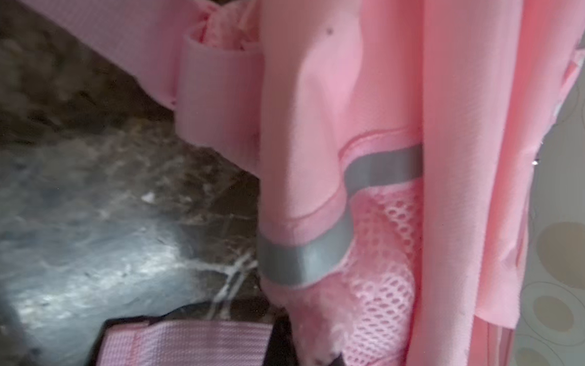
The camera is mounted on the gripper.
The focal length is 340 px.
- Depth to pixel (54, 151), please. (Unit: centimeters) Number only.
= 9.8
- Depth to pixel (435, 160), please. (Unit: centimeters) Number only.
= 7.6
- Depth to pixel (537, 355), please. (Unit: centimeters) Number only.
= 65.5
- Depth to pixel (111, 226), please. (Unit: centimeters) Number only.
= 11.8
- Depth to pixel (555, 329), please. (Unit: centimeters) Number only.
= 62.0
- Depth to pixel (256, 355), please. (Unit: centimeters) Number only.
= 18.0
